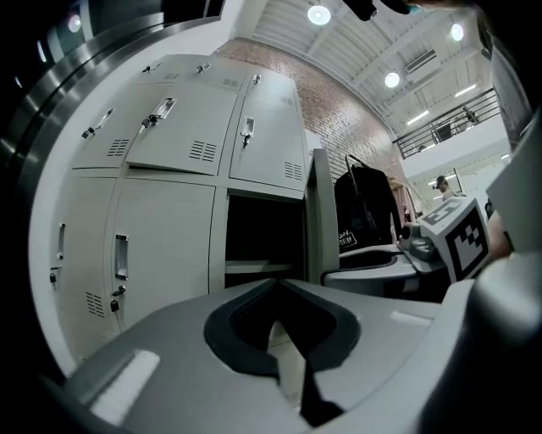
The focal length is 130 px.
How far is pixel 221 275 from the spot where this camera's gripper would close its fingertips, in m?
0.226

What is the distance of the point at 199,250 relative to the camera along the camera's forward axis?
26.8 cm

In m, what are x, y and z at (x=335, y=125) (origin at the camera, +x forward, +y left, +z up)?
(1.394, -0.846, 1.223)

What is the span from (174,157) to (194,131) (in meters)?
0.105

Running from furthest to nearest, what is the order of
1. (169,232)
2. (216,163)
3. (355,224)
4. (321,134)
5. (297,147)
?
1. (321,134)
2. (355,224)
3. (297,147)
4. (216,163)
5. (169,232)

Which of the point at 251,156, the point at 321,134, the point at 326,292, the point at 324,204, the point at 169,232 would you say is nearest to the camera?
the point at 326,292

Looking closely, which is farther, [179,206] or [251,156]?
[251,156]

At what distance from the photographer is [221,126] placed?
348 millimetres

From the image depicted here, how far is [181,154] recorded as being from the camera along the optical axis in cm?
27.9

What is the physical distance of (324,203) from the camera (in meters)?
0.177

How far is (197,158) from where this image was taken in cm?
30.0

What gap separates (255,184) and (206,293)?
12.23 inches

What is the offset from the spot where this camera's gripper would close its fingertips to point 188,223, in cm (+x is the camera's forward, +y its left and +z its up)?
(16.0, 20.7, 3.7)

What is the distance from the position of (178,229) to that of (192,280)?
0.406 ft

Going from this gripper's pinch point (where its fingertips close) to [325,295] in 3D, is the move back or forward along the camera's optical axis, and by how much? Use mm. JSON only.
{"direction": "back", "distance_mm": 43}

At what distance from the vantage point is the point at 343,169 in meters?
1.218

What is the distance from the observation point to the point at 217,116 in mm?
347

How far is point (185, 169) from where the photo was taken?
281mm

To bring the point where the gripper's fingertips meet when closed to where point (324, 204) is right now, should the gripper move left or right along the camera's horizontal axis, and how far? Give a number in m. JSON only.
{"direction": "right", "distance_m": 0.068}

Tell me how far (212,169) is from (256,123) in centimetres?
25.4

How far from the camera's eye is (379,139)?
217.7cm

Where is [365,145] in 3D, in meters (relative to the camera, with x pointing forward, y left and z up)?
(1.665, -1.523, 1.165)

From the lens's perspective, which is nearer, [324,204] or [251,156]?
[324,204]

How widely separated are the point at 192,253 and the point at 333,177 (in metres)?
1.231

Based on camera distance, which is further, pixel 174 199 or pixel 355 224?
pixel 355 224

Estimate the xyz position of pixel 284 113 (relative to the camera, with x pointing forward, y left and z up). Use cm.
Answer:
(48.2, -5.6, 46.4)

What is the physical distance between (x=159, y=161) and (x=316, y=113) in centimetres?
173.3
